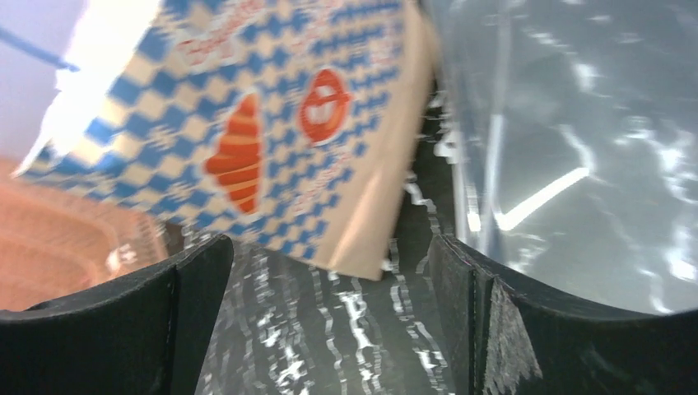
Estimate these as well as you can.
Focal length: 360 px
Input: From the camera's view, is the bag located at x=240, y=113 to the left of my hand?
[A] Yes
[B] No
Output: [A]
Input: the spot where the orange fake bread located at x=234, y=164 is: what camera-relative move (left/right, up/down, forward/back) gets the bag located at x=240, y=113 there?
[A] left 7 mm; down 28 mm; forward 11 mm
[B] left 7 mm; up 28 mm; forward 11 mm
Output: [A]
